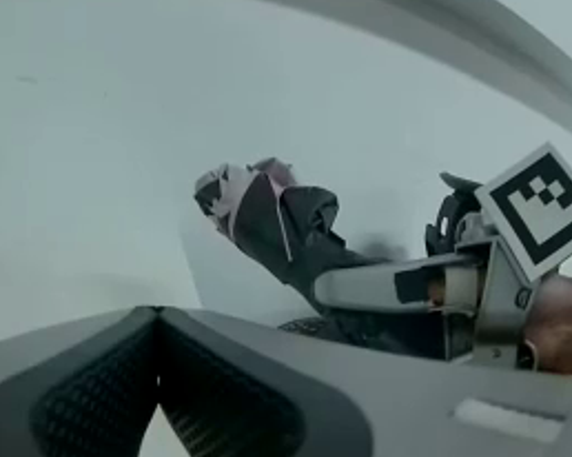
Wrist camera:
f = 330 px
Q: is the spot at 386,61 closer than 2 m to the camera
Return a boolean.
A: true
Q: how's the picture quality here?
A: dim, soft and a bit blurry
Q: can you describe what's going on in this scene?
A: a crumpled, folded thing in dark grey and pale pink sits against a plain pale background, next to another gripper-like device with a square black and white marker on it. there's some skin showing at the right edge, probably a hand. the camera's own dark textured gripper fingers are at the bottom.
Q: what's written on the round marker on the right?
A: the marker is square, with a black and white pattern rather than writing
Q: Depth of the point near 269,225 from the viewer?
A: ~0.304 m
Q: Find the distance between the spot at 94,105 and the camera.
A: ~0.564 m
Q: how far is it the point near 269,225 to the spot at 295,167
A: ~0.511 m
